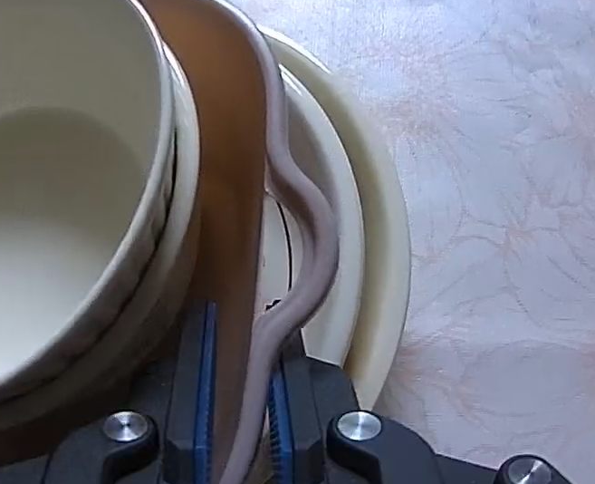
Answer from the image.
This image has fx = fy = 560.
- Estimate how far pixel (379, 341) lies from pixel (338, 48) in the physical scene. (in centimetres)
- It comes to 13.3 cm.
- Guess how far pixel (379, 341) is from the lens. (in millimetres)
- 144 mm.
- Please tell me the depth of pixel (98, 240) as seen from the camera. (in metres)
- Its depth is about 0.123 m.
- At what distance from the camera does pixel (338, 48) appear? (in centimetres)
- Pixel (338, 48) sits about 22.3 cm away.
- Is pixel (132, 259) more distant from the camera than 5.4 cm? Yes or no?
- Yes.
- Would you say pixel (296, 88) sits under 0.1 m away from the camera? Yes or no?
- No.
